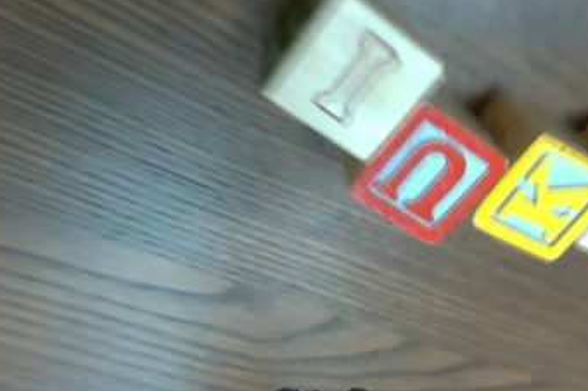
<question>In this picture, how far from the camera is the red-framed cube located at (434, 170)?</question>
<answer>0.137 m</answer>
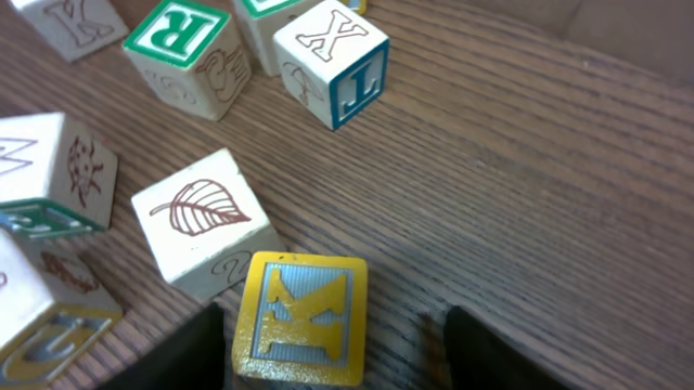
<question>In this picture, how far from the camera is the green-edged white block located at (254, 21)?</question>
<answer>0.124 m</answer>
